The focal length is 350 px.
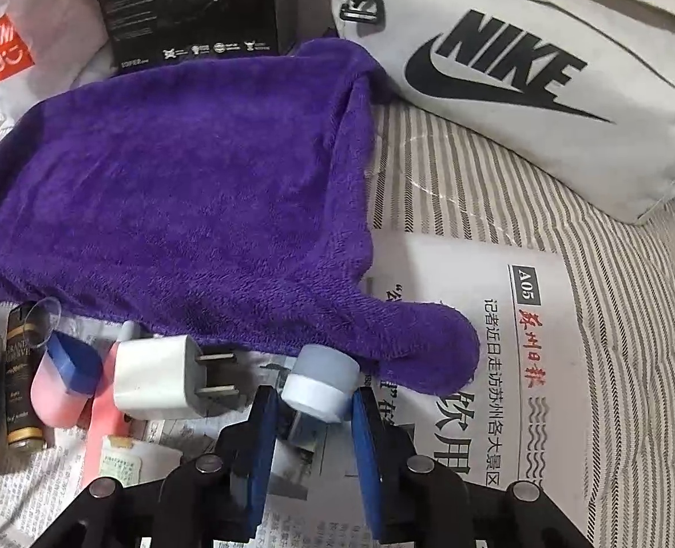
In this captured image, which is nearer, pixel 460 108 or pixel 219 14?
pixel 460 108

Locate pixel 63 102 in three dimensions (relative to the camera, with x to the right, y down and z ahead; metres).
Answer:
(-0.263, -0.179, 0.237)

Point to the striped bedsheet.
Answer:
[650,375]

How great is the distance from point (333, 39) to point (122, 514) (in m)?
0.296

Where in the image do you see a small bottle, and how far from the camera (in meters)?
(321, 384), 0.109 meters

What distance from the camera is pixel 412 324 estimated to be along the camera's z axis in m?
0.107

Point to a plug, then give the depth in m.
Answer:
(163, 375), 0.103 m

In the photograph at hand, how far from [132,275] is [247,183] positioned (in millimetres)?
94

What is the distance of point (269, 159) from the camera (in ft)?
0.654

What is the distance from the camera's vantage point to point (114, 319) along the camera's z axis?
13.5 cm

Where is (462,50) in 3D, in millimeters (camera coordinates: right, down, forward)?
(84, -149, 188)

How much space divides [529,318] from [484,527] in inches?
4.08

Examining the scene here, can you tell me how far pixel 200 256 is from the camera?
156mm

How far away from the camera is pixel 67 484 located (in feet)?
0.306

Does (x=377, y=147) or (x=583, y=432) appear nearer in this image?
(x=583, y=432)

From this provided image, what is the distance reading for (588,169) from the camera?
7.41 inches

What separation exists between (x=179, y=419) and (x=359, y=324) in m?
0.079

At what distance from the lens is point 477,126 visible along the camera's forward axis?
0.739 ft

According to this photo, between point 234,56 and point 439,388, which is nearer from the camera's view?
point 439,388

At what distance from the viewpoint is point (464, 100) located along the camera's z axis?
0.699ft
